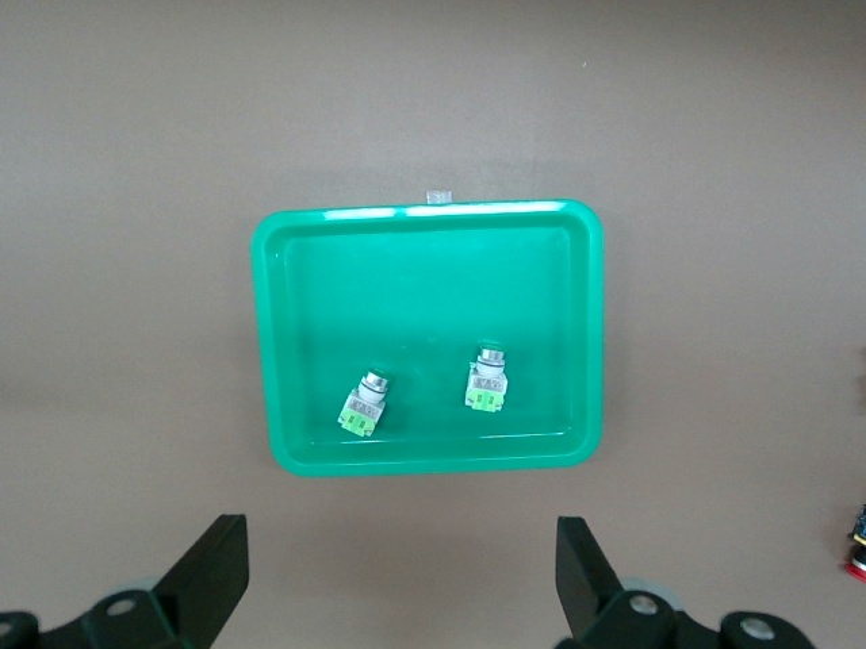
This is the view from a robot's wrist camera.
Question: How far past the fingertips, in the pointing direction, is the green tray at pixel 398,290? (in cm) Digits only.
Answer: 37.3

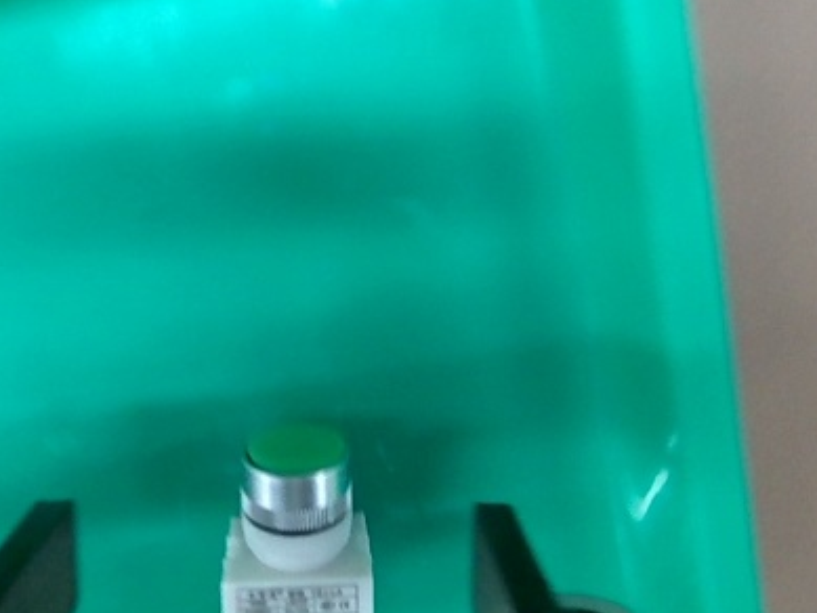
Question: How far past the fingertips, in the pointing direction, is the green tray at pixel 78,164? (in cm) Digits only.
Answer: 4.0

